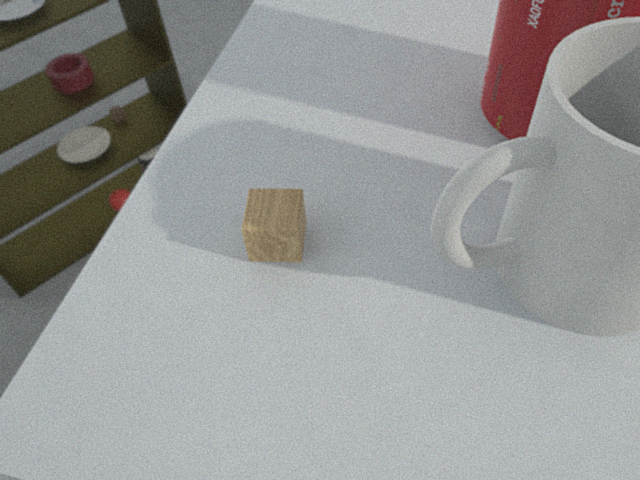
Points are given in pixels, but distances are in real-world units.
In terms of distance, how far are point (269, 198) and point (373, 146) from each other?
0.08m

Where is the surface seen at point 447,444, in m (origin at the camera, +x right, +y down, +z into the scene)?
(0.045, 0.072, 0.205)

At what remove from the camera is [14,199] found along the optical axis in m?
1.66

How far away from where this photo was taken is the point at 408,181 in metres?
0.28

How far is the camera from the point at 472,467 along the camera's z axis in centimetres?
20.0

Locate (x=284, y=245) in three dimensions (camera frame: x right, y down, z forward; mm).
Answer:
(-15, 2, 248)

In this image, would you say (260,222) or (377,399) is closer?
(377,399)

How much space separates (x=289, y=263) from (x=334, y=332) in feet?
0.13

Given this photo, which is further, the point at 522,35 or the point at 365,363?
the point at 522,35

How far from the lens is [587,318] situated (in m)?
0.22

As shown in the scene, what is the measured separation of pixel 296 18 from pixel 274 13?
0.66 inches

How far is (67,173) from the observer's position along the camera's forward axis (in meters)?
1.71

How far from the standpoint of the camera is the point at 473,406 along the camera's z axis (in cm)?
21.3

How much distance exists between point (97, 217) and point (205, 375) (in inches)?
71.77

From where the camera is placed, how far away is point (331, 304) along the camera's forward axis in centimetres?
24.4

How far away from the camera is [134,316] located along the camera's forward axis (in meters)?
0.24

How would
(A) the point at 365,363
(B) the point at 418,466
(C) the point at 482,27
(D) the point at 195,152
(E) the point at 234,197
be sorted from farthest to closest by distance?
(C) the point at 482,27
(D) the point at 195,152
(E) the point at 234,197
(A) the point at 365,363
(B) the point at 418,466

